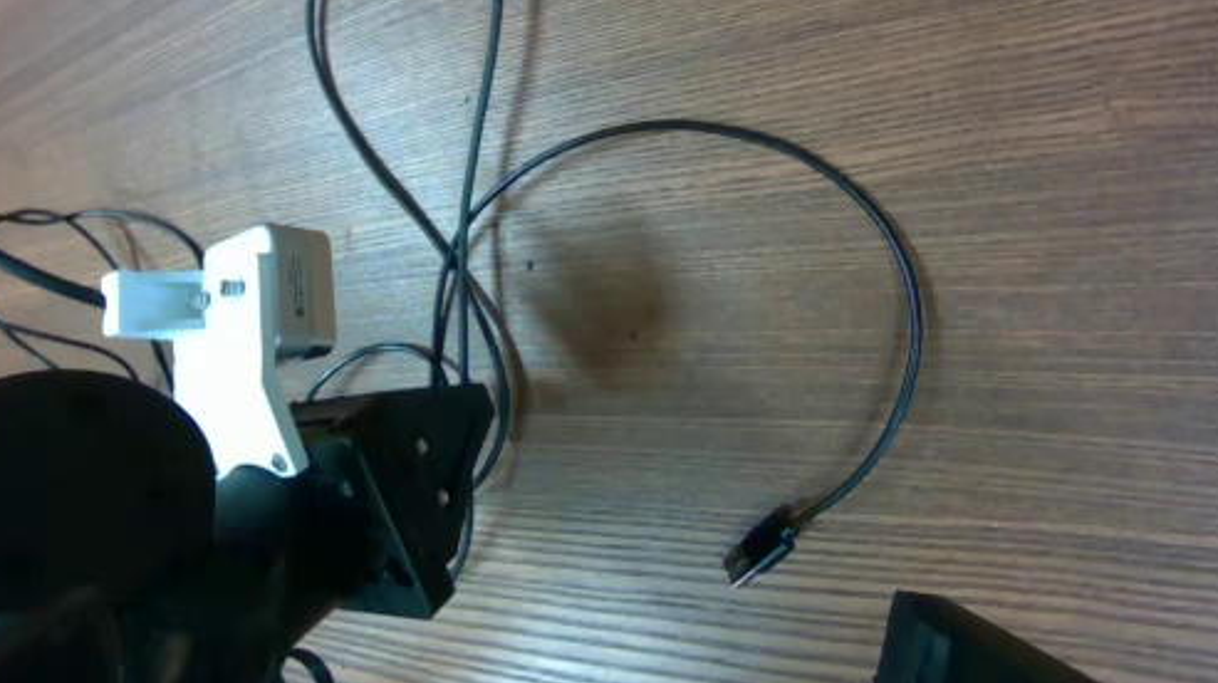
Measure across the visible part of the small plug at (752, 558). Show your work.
Actual size ~ 3.6 cm
Edges: (730, 581), (793, 518)
Size in pixels = sqrt((793 - 730)**2 + (581 - 518)**2) = 89 px
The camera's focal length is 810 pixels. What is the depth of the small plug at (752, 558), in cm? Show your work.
Depth = focal length * actual size / size in pixels = 810 * 3.6 / 89 = 32.8 cm
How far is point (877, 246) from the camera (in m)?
0.274
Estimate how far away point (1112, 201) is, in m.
0.240
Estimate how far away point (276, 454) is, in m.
0.244
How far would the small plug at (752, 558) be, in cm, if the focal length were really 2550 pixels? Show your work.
Depth = focal length * actual size / size in pixels = 2550 * 3.6 / 89 = 103.1 cm
